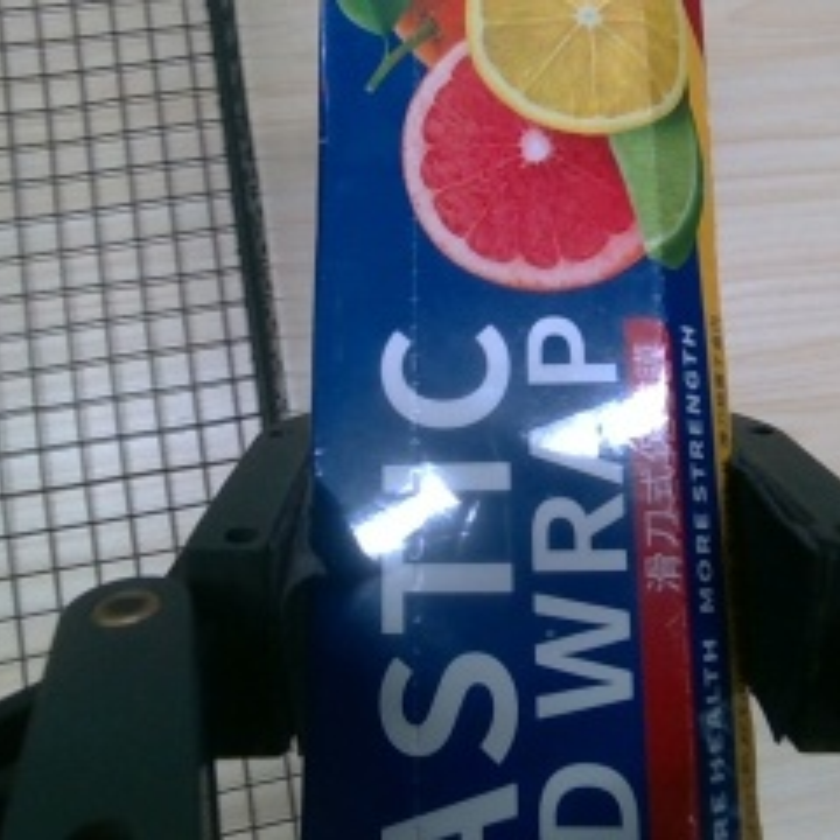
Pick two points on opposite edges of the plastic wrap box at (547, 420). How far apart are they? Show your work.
Actual size ≈ 4.5 cm
Edge pixels: (313, 420), (726, 420)
Size in pixels = 726 - 313 = 413 px
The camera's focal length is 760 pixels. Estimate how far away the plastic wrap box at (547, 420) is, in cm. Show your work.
Distance = focal length × actual size / size in pixels = 760 × 4.5 / 413 = 8.3 cm
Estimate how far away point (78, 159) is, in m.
0.26
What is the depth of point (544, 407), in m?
0.08
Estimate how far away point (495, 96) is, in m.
0.09
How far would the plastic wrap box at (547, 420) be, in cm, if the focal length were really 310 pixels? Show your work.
Distance = focal length × actual size / size in pixels = 310 × 4.5 / 413 = 3.4 cm
